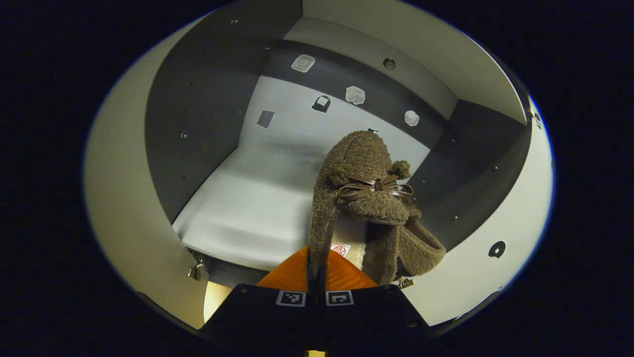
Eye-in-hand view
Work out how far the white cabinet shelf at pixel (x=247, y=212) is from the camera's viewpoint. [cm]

It's roughly 19.4 cm from the lens.

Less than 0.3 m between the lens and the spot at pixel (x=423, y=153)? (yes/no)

No

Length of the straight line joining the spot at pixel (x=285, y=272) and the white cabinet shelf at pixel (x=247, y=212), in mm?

It comes to 129 mm.

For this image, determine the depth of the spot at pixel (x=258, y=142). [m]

The camera is 0.325 m from the spot at pixel (x=258, y=142).

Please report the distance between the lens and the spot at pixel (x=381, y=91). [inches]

The depth is 10.6 in.

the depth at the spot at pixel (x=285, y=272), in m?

Somewhere near 0.089 m.

